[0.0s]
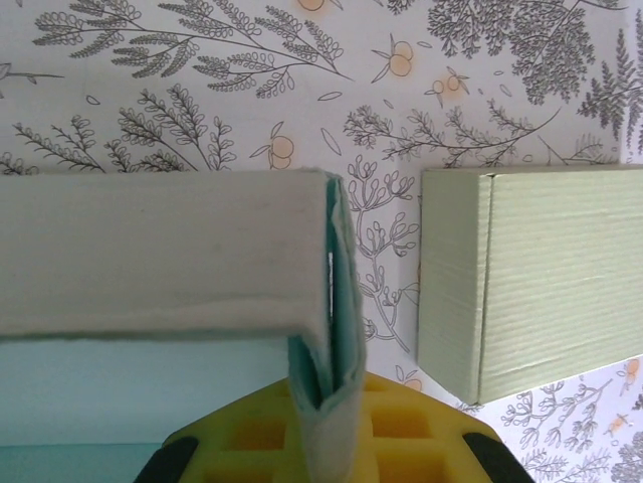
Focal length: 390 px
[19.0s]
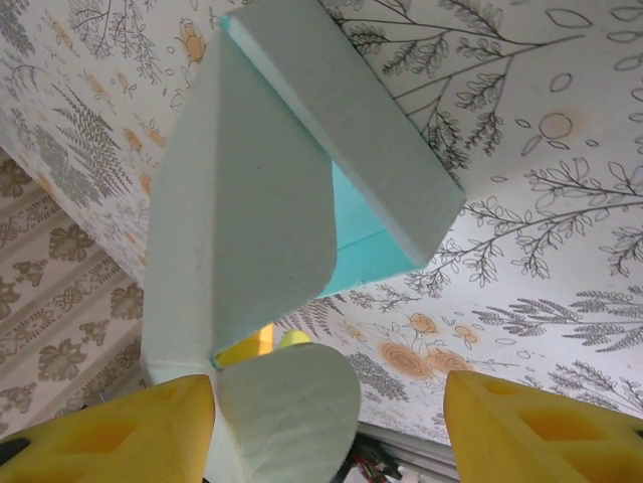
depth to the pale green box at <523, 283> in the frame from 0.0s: 0.167 meters
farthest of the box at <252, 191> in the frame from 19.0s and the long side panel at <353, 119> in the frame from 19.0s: The long side panel
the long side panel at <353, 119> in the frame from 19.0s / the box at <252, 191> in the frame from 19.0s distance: 0.046 meters
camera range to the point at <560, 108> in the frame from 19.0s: 0.119 meters
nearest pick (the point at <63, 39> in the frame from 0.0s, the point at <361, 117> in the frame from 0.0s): The point at <63, 39> in the frame from 0.0s
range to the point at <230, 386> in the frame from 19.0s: 0.091 meters
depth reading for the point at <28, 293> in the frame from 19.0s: 0.630 meters
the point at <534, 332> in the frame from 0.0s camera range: 0.175 meters
